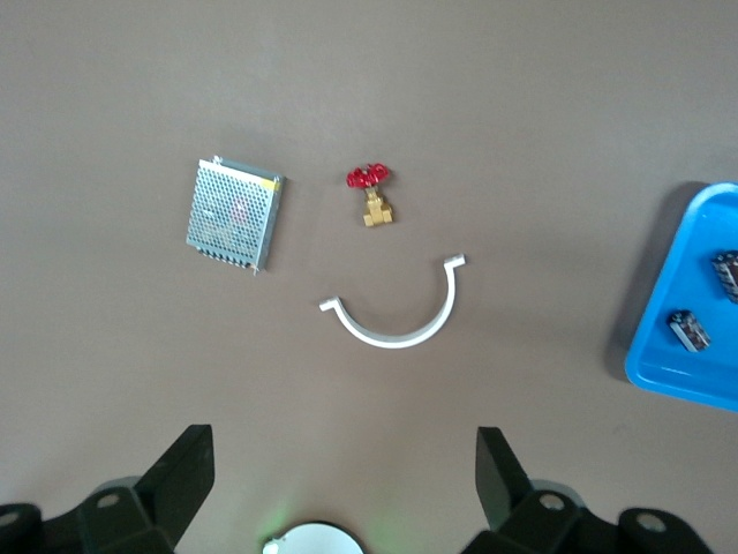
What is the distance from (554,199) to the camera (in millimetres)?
549

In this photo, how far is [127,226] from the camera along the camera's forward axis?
62.3cm

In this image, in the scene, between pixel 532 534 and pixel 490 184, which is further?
pixel 490 184

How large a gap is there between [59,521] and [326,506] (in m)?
0.662

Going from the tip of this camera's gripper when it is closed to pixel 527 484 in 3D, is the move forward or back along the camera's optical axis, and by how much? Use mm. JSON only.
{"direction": "back", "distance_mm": 48}

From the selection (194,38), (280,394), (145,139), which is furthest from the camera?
(280,394)

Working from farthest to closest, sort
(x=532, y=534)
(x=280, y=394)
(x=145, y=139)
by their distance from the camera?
(x=280, y=394) → (x=145, y=139) → (x=532, y=534)

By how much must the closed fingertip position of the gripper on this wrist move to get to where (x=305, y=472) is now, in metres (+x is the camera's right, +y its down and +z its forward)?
(-0.094, 0.233, 0.525)

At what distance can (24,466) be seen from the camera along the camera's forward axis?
0.749 m

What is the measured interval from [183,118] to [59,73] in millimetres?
177

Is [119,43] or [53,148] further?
[53,148]

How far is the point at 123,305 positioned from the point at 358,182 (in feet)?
1.312

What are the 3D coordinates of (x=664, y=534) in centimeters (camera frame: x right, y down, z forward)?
(6.0, 5.2, 9.1)

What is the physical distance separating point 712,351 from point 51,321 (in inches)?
36.75

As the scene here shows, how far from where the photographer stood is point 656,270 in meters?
0.556

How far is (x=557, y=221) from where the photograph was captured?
0.555m

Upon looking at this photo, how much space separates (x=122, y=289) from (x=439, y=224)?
0.464 metres

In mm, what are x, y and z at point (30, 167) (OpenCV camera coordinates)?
(-477, -159, 617)

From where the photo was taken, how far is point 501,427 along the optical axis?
632 mm

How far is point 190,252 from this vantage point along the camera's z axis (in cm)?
62.2

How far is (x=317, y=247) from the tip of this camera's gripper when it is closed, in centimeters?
45.3

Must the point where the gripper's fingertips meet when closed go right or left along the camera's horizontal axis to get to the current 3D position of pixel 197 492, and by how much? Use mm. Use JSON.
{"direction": "left", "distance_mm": 45}

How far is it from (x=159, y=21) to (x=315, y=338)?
0.452m

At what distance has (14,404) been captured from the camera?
2.362 feet

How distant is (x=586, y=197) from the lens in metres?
0.545

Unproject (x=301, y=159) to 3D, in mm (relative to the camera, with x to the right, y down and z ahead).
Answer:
(-91, -157, 573)

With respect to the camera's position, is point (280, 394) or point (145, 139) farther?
point (280, 394)
